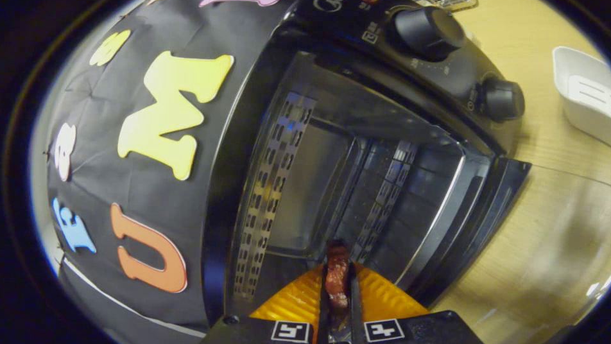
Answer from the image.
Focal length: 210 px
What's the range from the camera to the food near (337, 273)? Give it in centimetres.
Maybe 10.2 centimetres.

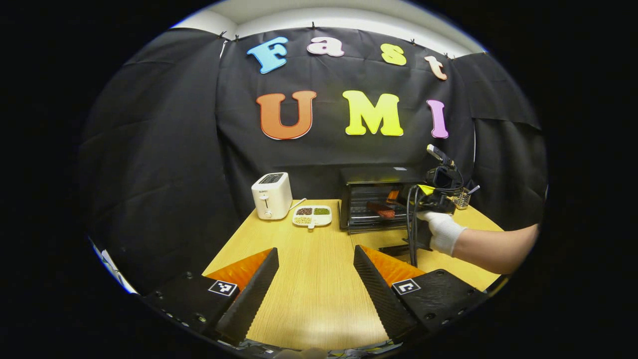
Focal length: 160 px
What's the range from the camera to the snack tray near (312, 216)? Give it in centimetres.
Maybe 58.2 centimetres.

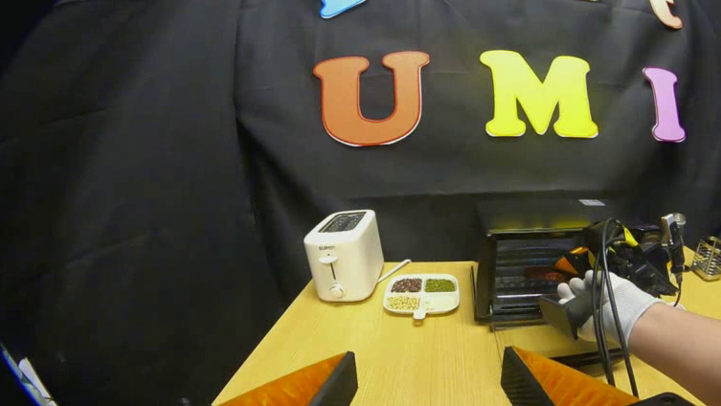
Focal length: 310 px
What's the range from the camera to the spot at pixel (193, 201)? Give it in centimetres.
Maybe 68.0 centimetres.

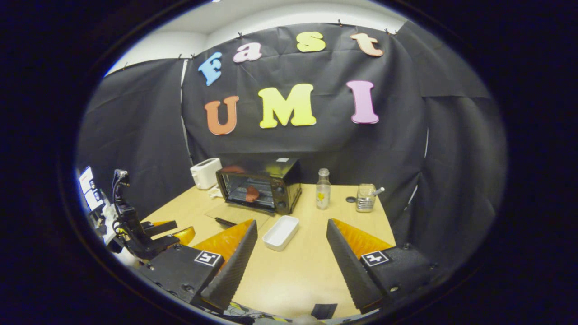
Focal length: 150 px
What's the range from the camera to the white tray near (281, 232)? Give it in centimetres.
Maybe 44.5 centimetres.

